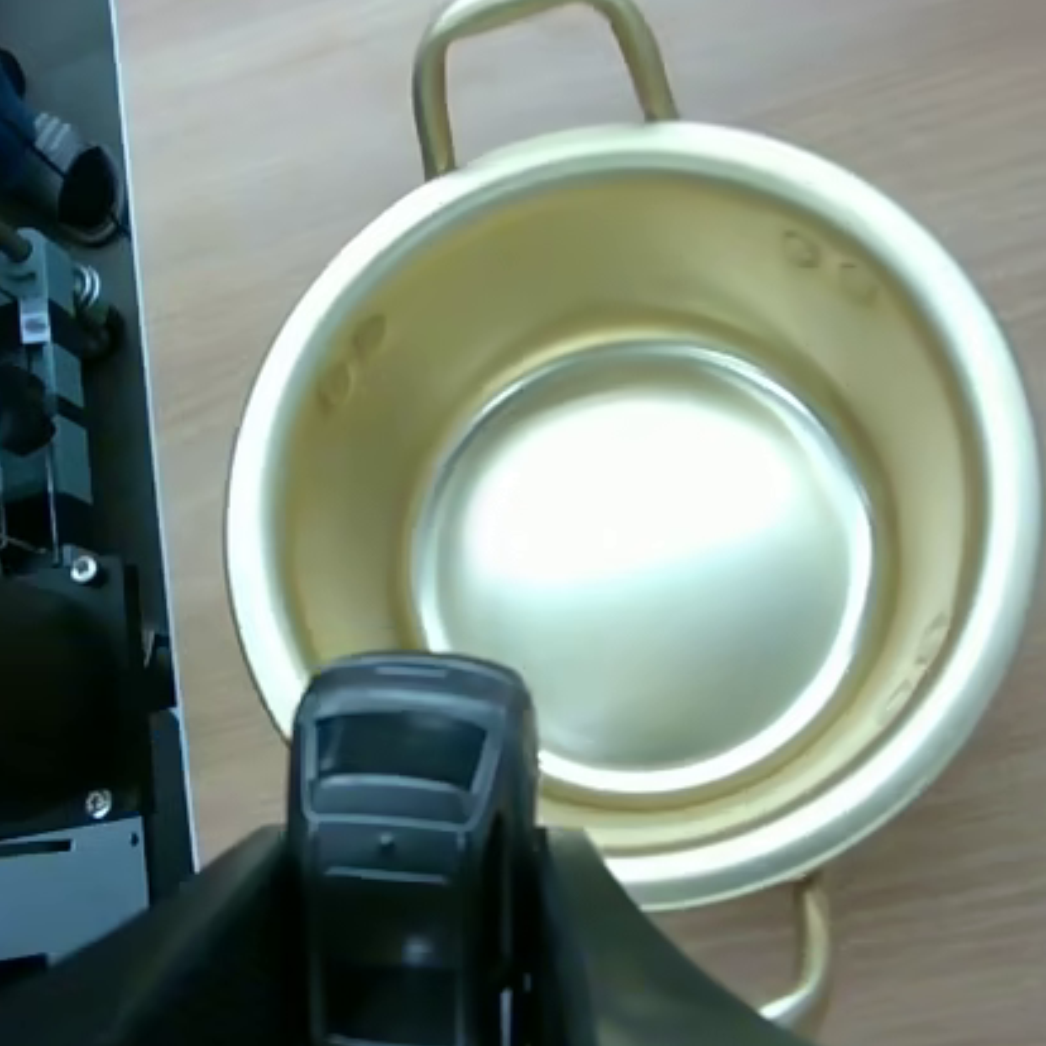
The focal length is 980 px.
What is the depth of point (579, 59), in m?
0.316
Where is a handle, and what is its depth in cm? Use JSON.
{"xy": [812, 968], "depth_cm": 25.0}
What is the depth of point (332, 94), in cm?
33.1
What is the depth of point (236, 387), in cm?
31.5
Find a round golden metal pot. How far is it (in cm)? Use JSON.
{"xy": [643, 418], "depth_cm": 27.0}
